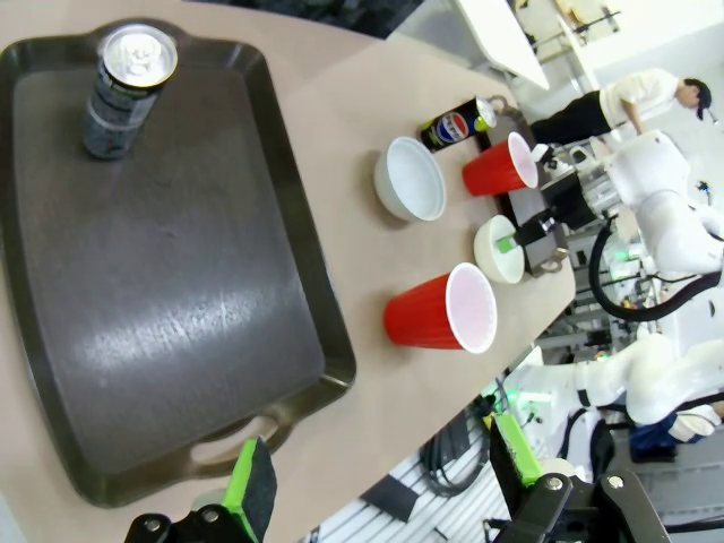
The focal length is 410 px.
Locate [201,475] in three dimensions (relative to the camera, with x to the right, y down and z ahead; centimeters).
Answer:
(-12.5, 16.2, 29.8)

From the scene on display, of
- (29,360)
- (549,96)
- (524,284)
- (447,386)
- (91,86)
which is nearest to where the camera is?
(29,360)

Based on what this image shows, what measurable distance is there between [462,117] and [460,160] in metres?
0.18

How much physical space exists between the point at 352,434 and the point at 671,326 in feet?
8.14

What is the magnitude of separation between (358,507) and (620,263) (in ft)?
8.30

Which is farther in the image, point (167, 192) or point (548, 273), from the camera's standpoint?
point (548, 273)

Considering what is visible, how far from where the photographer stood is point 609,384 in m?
0.82

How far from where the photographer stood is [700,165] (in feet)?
6.97

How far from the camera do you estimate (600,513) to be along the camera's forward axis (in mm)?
77

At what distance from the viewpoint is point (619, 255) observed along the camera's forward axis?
2.36 m

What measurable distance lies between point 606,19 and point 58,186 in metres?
3.71

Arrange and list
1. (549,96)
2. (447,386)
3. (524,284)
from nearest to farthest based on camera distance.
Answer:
(447,386), (524,284), (549,96)

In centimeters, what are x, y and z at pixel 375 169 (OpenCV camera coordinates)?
(3.0, -15.3, 55.1)

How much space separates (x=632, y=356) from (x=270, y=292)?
2.792 ft

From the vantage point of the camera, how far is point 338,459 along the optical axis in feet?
1.41

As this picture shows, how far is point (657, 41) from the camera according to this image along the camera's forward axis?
6.321 ft

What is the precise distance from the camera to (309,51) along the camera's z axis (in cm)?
51.5

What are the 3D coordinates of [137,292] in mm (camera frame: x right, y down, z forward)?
(-175, 10, 303)

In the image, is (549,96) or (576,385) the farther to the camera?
(549,96)

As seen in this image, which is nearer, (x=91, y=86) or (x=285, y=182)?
(x=91, y=86)

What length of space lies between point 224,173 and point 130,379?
0.699 feet

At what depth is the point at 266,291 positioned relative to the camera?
1.298 ft

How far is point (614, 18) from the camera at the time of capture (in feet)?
7.71
